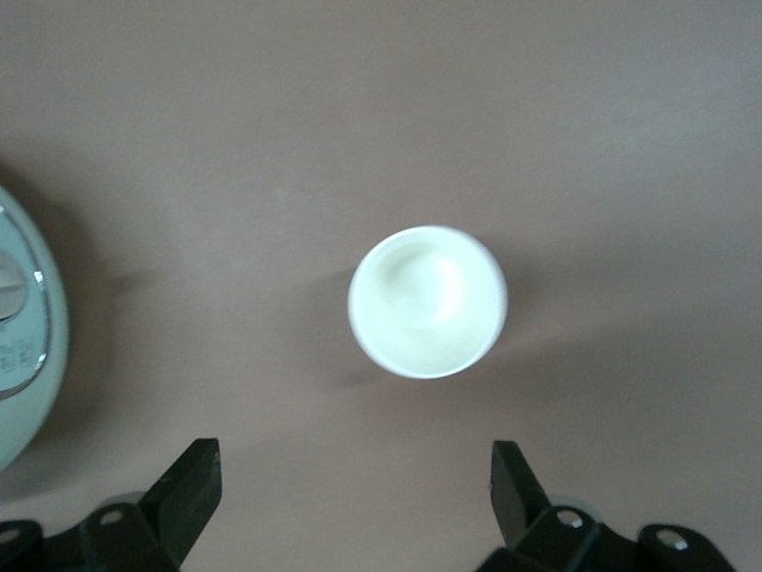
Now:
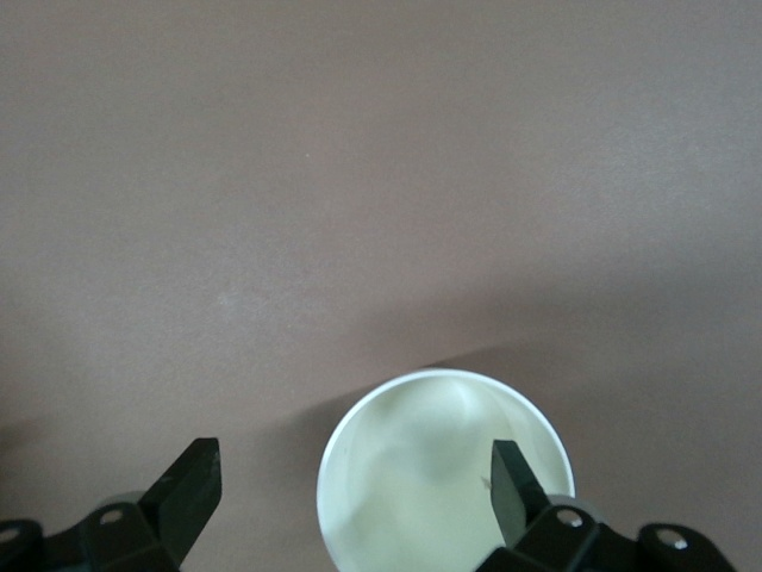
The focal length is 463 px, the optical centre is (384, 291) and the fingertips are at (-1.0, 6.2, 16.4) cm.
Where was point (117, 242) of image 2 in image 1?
[200, 146]
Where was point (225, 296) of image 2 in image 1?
[279, 190]
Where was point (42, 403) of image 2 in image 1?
[148, 260]
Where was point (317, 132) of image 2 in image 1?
[350, 71]
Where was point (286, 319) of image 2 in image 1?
[323, 210]
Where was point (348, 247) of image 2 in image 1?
[370, 159]
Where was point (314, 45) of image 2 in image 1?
[351, 3]
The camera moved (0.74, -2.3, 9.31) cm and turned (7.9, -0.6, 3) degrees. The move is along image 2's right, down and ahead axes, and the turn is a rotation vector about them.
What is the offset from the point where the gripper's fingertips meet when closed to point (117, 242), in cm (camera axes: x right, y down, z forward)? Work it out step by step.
Match in image 1: (200, 146)
Lens distortion: small
With the camera's turn undone = (200, 146) rotated by (-7.9, 0.6, -3) degrees = (206, 223)
Parallax in x = 206 − 117 = 89 px
Pixels from centre = 206 − 384 = -178 px
Depth = (focal length × move right − pixels from centre × move ahead) ÷ parallax = (463 × 0.74 − (-178) × 9.31) ÷ 89 = (342.62 − (-1657.18)) ÷ 89 = 1999.8 ÷ 89 = 22.5 cm
Right of the camera = (x − centre x) × depth ÷ focal length = (117 − 384) × 22.5 ÷ 463 = -13.0 cm
Down from the camera = (y − centre y) × depth ÷ focal length = (242 − 291) × 22.5 ÷ 463 = -2.4 cm
From the fingertips = (right, down, depth) − fingertips = (-13.0, -2.4, 22.5) − (-1.0, 6.2, 16.4) = (-12.0, -8.6, 6.1) cm
Would the fingertips close on that exact spot? no
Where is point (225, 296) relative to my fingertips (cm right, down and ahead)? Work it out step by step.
Match in image 1: (279, 190)
Lens distortion: small
With the camera's turn undone = (279, 190) rotated by (-7.9, 0.6, -3) degrees = (283, 261)
Parallax in x = 283 − 225 = 58 px
Pixels from centre = 283 − 384 = -101 px
Depth = (focal length × move right − pixels from centre × move ahead) ÷ parallax = (463 × 0.74 − (-101) × 9.31) ÷ 58 = (342.62 − (-940.31)) ÷ 58 = 1282.93 ÷ 58 = 22.1 cm
Right of the camera = (x − centre x) × depth ÷ focal length = (225 − 384) × 22.1 ÷ 463 = -7.6 cm
Down from the camera = (y − centre y) × depth ÷ focal length = (296 − 291) × 22.1 ÷ 463 = 0.2 cm
From the fingertips = (right, down, depth) − fingertips = (-7.6, 0.2, 22.1) − (-1.0, 6.2, 16.4) = (-6.6, -6.0, 5.7) cm
Would the fingertips close on that exact spot? no
